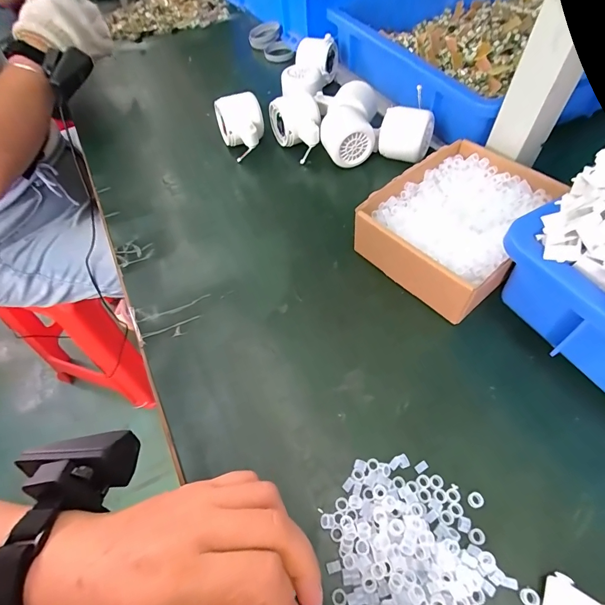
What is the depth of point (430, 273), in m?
0.338
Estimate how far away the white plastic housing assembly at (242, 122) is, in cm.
48.4
